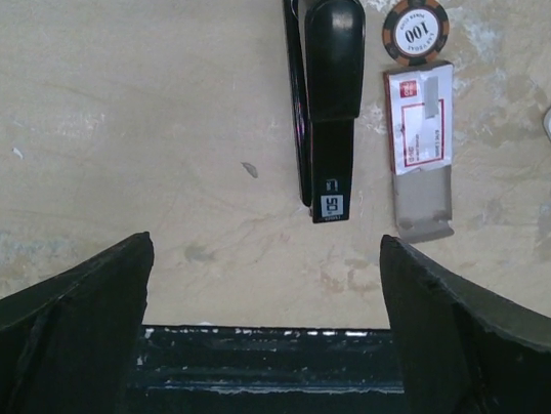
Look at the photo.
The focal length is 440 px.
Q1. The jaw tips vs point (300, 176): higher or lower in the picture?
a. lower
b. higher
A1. a

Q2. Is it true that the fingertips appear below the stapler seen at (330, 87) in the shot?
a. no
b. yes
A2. b

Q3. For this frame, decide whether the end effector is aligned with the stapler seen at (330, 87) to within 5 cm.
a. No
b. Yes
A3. b

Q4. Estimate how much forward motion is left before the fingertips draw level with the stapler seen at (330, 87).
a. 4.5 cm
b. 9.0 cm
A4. b

